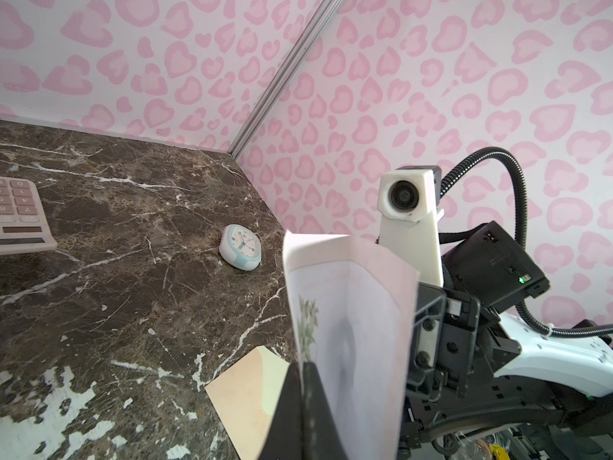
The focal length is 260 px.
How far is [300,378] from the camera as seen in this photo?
0.268 ft

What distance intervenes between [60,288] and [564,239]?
0.911 metres

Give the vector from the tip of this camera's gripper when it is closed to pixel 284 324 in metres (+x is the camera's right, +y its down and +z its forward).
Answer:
(-0.046, 0.140, 0.462)

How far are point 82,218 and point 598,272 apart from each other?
0.980 m

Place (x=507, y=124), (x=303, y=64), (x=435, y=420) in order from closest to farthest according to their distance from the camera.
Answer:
1. (x=435, y=420)
2. (x=507, y=124)
3. (x=303, y=64)

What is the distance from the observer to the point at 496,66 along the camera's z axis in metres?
0.583

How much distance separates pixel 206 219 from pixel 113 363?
32.5 cm

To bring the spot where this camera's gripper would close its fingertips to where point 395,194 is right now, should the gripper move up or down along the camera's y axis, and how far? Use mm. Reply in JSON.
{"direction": "up", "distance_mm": 75}

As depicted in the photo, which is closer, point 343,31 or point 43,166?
point 43,166

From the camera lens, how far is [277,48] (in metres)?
0.711

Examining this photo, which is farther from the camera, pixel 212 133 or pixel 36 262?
pixel 212 133

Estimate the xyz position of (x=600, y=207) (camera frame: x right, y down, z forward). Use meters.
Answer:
(0.599, -0.044, 0.541)

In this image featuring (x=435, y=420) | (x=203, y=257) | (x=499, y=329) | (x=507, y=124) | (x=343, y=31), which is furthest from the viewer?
(x=343, y=31)

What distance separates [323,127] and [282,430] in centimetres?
78.3

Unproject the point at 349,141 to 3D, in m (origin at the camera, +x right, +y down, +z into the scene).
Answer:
(0.123, -0.239, 0.743)

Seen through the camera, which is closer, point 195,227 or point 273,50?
point 195,227

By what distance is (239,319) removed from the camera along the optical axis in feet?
1.587

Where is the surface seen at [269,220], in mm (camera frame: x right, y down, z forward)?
(-114, -28, 768)

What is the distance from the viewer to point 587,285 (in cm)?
56.4

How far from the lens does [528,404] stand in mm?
332

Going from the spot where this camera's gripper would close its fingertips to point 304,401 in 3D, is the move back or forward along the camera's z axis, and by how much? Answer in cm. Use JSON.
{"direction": "back", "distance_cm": 2.2}

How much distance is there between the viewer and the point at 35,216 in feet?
1.088

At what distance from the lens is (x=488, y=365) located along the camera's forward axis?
0.269 metres

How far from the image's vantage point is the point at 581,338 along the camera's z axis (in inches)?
11.85

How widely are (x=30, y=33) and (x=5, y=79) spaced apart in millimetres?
83

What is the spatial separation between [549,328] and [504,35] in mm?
592

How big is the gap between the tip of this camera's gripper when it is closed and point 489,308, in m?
0.219
